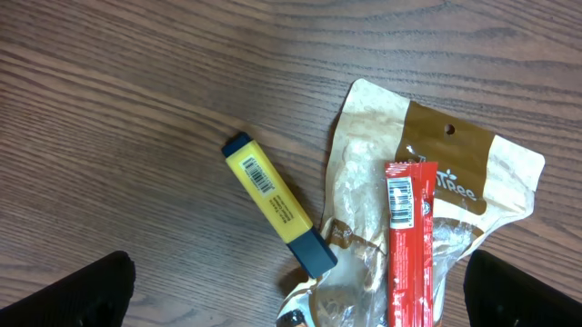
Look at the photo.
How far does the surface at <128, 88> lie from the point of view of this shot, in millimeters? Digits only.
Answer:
209
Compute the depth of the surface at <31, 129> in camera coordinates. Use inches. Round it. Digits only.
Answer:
8
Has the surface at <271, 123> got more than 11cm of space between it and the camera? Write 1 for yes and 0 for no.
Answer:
1
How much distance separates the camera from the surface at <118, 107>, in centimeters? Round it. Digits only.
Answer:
21
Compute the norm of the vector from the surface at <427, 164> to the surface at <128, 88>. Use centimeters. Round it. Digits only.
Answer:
21
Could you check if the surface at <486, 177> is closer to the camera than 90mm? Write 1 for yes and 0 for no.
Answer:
0
